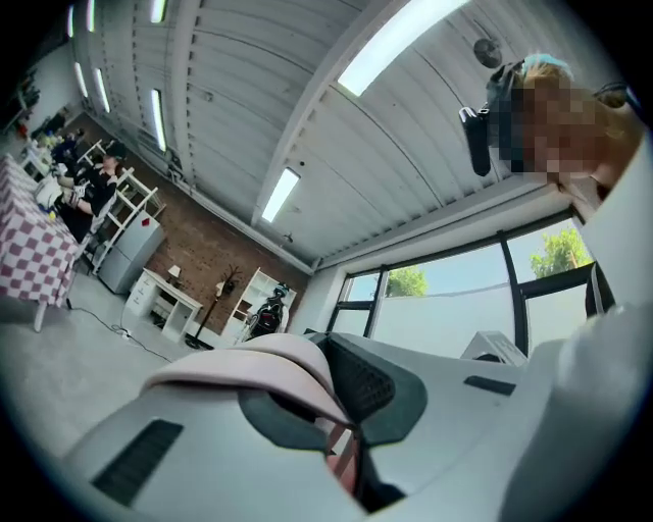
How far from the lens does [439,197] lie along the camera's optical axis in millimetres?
1759

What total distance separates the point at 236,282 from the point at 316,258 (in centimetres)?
227.3

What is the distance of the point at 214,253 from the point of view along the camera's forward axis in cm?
336.0

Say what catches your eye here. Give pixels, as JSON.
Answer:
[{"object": "pale pink strap", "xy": [255, 362]}]

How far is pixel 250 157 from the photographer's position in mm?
2244

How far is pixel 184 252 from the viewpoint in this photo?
2.946 meters

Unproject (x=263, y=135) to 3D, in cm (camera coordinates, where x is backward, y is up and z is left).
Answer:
(-183.2, 182.6, 92.7)

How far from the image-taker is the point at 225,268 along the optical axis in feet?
11.258

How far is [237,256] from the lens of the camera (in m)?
3.655

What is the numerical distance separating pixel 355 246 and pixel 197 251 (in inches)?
148.64

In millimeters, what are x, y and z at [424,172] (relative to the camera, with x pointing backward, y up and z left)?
(-1600, 1075, -1223)

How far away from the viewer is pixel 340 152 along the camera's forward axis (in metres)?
1.785

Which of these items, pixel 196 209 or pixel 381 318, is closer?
pixel 381 318

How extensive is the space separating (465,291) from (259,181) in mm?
3731

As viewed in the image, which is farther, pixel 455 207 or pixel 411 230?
pixel 411 230

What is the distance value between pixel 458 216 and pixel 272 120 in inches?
109.51

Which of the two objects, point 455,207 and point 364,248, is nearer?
point 455,207

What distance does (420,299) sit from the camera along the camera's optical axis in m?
2.000
